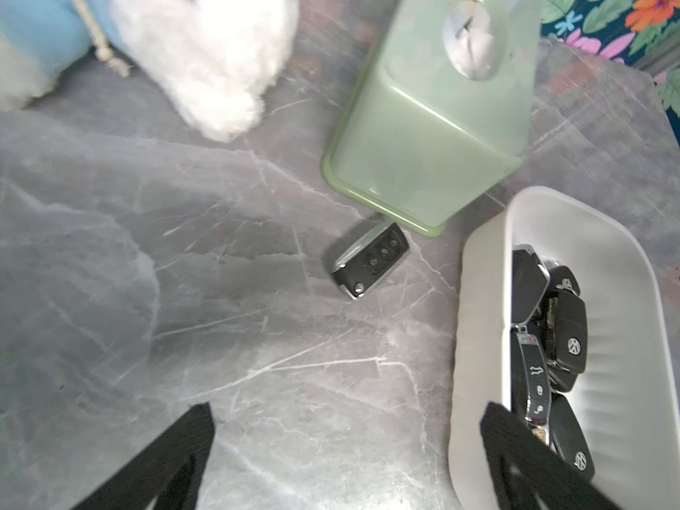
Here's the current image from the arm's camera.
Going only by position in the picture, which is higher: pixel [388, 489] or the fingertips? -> The fingertips.
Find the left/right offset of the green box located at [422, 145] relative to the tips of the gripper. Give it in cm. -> 4.2 centimetres to the right.
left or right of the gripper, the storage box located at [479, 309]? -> Right.
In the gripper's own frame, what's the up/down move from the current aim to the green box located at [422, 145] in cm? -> 6.6 centimetres up.
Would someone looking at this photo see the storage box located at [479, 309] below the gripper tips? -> No.
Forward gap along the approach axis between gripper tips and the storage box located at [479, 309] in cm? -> 10.9 centimetres.
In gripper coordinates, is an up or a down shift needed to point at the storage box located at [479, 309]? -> Down.
